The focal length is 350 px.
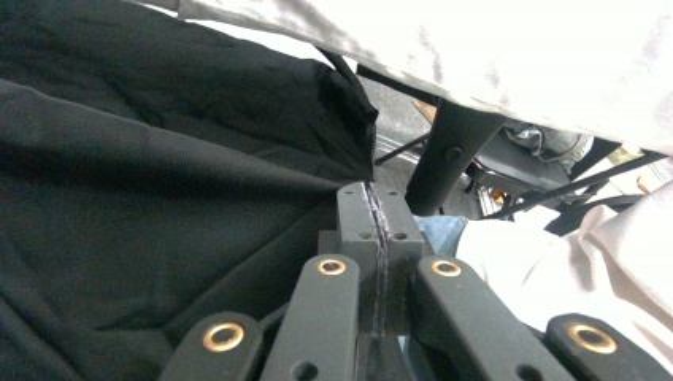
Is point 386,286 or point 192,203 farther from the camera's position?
point 192,203

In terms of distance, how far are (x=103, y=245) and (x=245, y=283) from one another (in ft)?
0.21

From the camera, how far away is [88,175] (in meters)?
0.16

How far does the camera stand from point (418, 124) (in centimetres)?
161.3

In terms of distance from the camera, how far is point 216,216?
172mm

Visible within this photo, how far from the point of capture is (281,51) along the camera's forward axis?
30.0cm

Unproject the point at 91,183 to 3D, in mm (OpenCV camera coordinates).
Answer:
(-115, -3, 160)

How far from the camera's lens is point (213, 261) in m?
0.17

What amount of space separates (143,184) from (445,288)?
15.2cm

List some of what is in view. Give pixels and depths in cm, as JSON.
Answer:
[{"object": "black garment", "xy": [159, 197], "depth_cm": 16.7}]

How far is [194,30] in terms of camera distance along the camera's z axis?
0.27 metres

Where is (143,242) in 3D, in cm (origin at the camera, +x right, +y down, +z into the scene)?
(-9.0, 2.4, 16.0)

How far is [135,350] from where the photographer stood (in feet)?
0.42

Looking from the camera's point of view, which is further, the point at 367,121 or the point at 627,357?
the point at 367,121

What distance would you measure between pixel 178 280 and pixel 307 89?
0.18 meters

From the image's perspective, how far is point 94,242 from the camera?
0.15 m

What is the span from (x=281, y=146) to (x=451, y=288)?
0.588 feet

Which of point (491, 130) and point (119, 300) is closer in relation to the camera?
point (119, 300)
